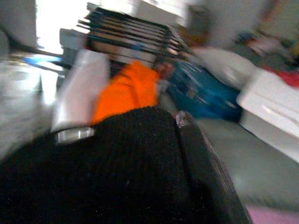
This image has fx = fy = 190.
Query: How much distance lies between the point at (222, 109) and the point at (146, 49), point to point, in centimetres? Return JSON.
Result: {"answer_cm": 52.1}
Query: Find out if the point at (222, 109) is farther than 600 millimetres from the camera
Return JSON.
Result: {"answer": true}
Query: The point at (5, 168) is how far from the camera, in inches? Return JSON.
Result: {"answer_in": 3.0}
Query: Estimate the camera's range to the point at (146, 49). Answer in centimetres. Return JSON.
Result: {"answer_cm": 74.9}
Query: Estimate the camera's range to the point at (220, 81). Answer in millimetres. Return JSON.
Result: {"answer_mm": 1081}
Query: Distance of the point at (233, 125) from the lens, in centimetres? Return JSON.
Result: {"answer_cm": 92.9}
